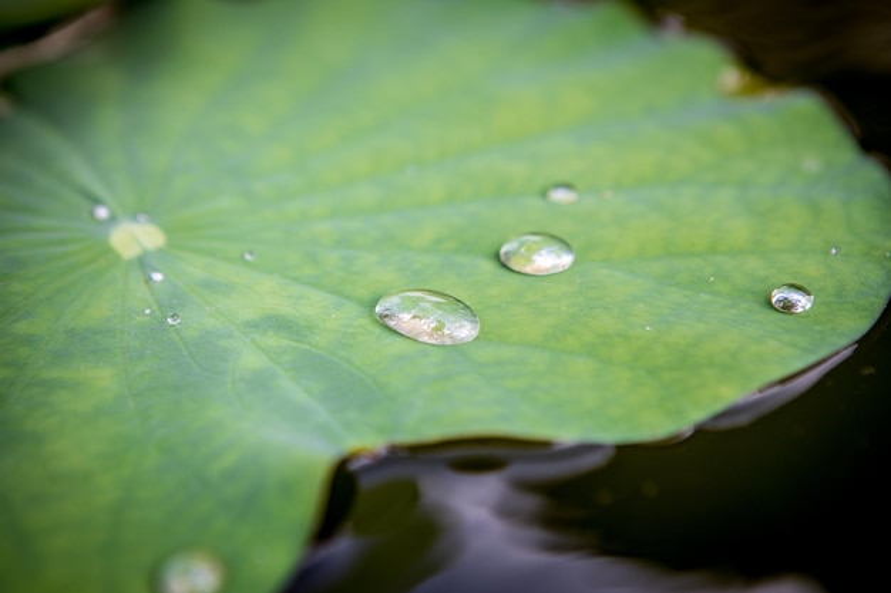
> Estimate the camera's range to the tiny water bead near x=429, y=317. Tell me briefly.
The tiny water bead near x=429, y=317 sits about 18.7 centimetres away.
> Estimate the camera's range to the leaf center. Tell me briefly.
The leaf center sits about 21.0 centimetres away.
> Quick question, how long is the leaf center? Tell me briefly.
Approximately 1.0 centimetres.
